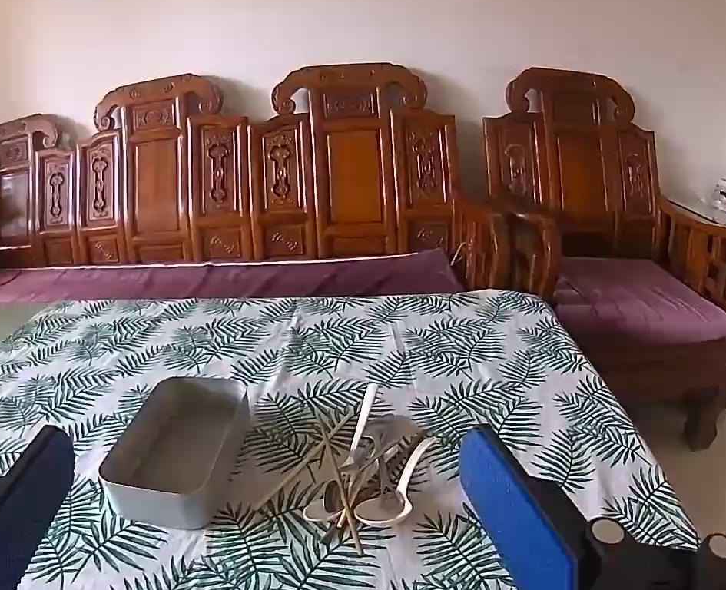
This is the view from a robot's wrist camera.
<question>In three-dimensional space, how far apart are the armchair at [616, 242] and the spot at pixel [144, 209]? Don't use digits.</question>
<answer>One hundred seventy-one centimetres.</answer>
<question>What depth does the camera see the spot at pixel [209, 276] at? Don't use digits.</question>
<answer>One hundred forty-one centimetres.</answer>
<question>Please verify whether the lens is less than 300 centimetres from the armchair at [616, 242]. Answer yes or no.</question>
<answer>Yes.</answer>
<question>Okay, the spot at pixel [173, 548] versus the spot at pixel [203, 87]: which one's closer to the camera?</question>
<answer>The spot at pixel [173, 548].</answer>
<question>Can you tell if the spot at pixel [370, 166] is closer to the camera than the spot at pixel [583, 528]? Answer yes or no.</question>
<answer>No.</answer>
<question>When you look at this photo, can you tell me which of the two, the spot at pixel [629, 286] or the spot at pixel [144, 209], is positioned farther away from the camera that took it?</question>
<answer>The spot at pixel [144, 209].</answer>
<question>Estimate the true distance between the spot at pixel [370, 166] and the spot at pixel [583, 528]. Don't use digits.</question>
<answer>One hundred fifty-three centimetres.</answer>
